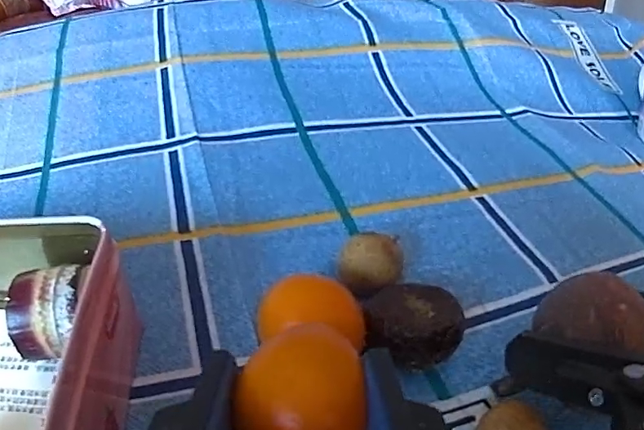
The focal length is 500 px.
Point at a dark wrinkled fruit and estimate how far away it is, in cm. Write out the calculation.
Pixel: (418, 323)
Edge pixels: (367, 326), (464, 326)
Span in pixels = 464 − 367 = 97 px
Real span ≈ 3.4 cm
Distance = focal length × real span ÷ span in pixels = 500 × 3.4 ÷ 97 = 17.5 cm
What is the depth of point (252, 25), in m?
0.347
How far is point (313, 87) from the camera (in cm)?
32.5
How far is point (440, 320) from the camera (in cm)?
16.5
